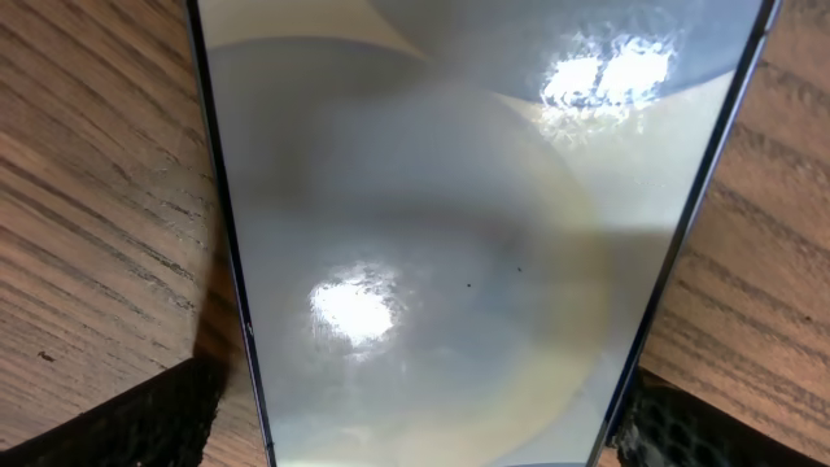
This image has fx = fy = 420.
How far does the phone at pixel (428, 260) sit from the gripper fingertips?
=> 3.6 cm.
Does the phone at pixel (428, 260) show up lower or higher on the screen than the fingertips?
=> Higher.
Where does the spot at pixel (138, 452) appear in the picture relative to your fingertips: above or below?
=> Below.
